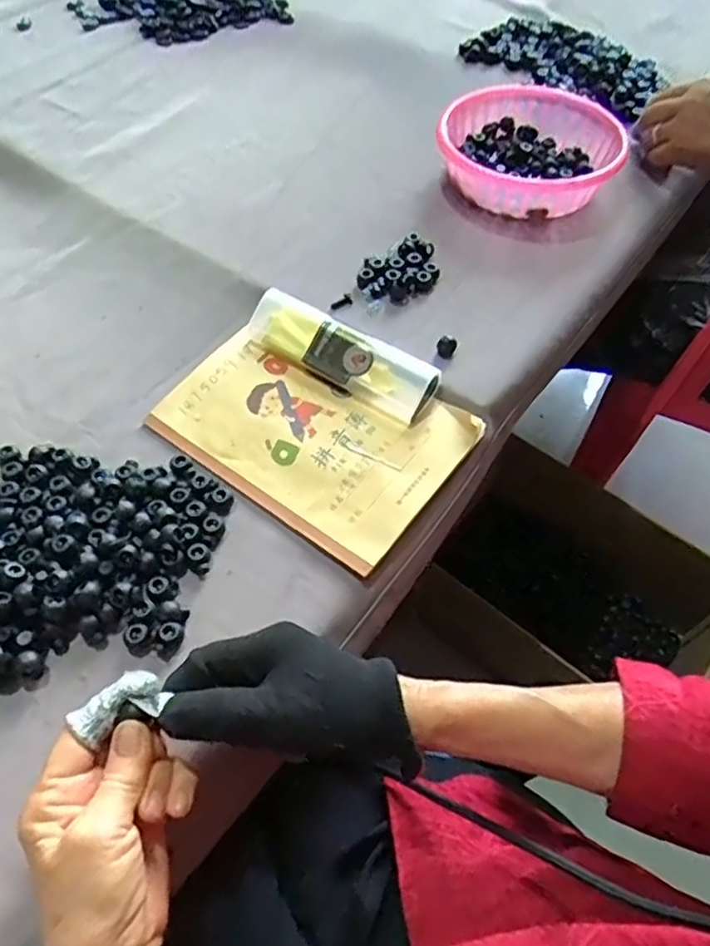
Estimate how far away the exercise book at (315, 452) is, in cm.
47.2
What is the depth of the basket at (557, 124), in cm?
61.1
